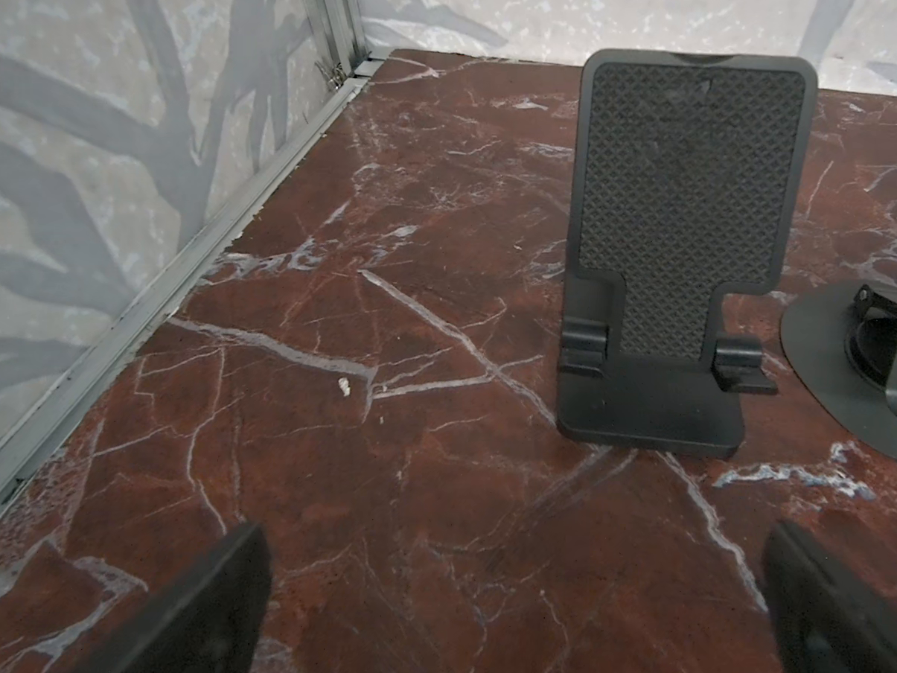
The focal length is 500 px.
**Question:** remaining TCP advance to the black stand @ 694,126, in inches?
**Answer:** 4 inches

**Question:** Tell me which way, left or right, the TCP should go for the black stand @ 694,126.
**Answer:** right

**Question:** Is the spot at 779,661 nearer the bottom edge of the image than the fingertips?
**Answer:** yes

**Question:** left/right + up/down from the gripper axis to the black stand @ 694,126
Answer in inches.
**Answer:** 2 inches right and 2 inches up

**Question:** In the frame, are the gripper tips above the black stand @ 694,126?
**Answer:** no

